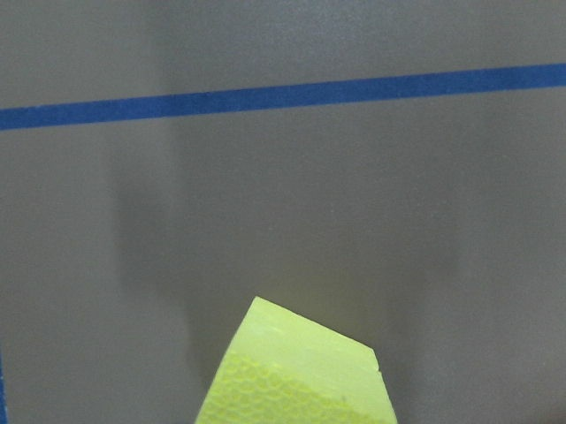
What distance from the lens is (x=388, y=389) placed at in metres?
0.184

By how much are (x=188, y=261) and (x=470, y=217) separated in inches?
4.91

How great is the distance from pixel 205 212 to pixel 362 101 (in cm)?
8.3

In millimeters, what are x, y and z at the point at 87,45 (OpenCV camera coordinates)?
(-84, -71, 175)

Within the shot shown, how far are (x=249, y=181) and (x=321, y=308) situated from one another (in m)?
0.065

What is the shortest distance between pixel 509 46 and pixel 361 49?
0.201 ft

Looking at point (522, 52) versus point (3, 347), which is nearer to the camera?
point (522, 52)

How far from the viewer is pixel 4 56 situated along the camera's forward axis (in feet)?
0.581

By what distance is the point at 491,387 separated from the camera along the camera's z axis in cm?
18.2

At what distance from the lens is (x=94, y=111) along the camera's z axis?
178 millimetres

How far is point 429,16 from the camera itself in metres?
0.169

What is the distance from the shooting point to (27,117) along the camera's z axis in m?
0.179

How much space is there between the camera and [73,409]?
7.56 inches

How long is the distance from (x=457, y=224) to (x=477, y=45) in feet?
0.247

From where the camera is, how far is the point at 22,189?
18.2cm

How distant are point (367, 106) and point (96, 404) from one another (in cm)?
18.4

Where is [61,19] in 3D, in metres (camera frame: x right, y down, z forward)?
(-0.095, -0.082, 0.175)

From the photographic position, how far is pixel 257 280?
0.182 meters

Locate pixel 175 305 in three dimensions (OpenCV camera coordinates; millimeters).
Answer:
(-48, 43, 184)
